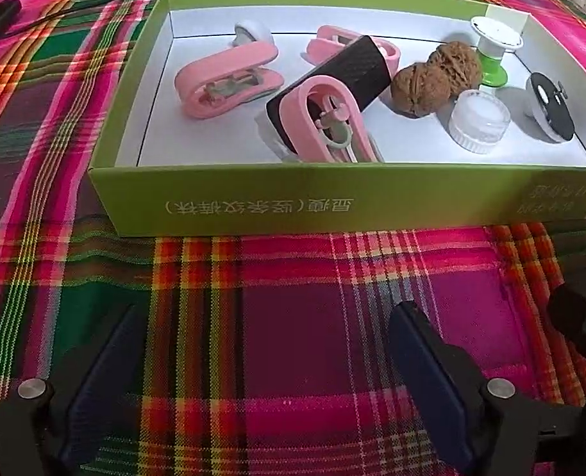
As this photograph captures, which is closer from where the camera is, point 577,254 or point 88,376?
point 88,376

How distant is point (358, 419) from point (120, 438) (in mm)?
69

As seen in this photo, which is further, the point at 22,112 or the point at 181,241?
the point at 22,112

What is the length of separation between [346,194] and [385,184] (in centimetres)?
1.3

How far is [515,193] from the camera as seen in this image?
0.127m

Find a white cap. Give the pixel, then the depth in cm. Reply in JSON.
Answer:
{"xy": [477, 120], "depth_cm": 15.7}

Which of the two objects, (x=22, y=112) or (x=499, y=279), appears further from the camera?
(x=22, y=112)

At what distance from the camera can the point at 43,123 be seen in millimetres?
169

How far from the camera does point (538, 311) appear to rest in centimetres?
12.6

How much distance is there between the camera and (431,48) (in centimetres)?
21.7

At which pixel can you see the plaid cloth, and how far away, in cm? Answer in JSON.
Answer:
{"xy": [266, 347], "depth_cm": 11.7}

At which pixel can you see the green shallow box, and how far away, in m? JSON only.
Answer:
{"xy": [368, 193], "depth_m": 0.121}

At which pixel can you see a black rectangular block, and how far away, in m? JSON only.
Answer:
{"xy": [359, 67], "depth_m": 0.161}

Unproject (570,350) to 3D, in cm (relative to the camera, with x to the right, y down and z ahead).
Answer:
(10.5, 4.4, 11.7)

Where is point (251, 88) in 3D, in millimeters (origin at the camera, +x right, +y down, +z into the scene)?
(-18, -68, 171)

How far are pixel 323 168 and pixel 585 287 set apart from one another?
4.01 inches

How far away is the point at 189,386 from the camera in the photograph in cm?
10.9

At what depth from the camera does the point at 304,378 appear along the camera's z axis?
0.369 ft

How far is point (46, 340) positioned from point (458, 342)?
137mm

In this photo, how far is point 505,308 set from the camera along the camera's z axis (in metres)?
0.127

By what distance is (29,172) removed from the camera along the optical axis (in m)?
0.149
